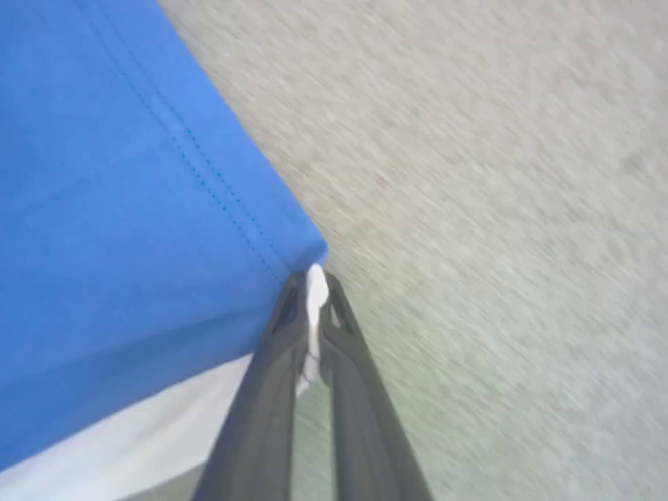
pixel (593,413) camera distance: 13.4 cm.
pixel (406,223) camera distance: 12.0 cm.
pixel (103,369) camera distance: 9.5 cm.
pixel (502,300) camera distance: 12.7 cm.
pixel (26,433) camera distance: 8.9 cm.
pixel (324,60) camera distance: 11.6 cm.
